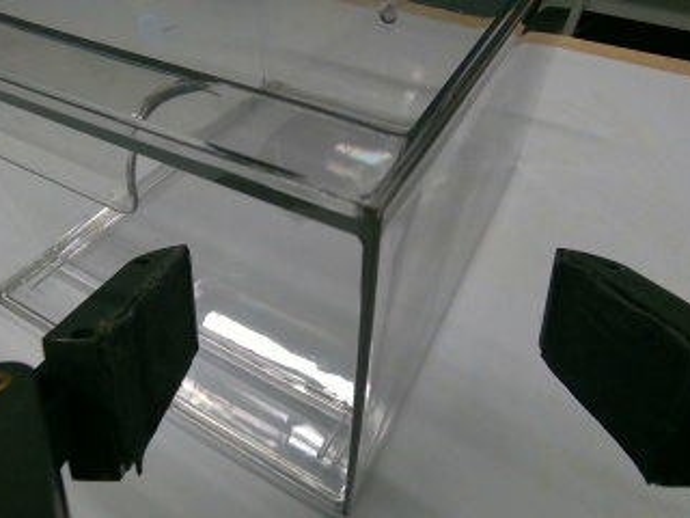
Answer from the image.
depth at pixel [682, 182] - 0.233 m
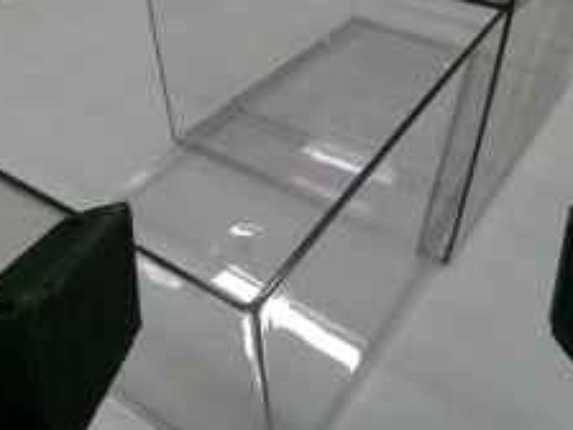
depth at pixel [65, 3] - 0.219 m
